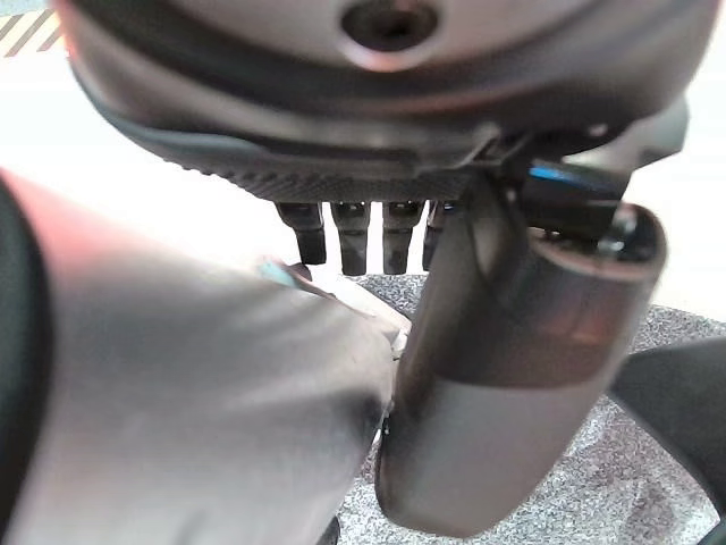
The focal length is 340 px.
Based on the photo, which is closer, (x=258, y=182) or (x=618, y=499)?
(x=258, y=182)

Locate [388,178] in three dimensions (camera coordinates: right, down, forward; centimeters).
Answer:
(0.2, -2.1, 6.4)

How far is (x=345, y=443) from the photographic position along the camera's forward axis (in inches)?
3.41

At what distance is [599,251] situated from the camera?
0.189ft

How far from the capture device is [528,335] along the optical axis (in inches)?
2.52

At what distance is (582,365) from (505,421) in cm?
2.1

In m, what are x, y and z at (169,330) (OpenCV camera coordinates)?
(-0.032, 0.006, 0.053)

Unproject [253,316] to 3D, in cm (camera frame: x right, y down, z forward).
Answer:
(-2.5, 0.5, 6.8)

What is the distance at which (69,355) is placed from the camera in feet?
0.142

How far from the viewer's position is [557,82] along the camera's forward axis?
0.045 m

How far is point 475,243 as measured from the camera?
0.064 m

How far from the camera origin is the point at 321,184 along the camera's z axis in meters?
0.071

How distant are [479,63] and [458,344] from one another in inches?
1.94

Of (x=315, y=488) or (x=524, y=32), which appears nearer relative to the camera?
(x=524, y=32)

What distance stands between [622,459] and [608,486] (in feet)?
0.143

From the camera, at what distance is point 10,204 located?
45 millimetres

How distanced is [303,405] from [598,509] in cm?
60.5

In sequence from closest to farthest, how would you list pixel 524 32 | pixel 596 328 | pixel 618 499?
pixel 524 32, pixel 596 328, pixel 618 499

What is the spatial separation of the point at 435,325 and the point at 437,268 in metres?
0.013

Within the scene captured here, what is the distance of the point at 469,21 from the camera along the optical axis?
4.1 centimetres

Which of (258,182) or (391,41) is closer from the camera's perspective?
(391,41)

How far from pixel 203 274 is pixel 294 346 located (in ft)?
0.080

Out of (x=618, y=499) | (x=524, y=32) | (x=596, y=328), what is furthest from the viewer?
(x=618, y=499)
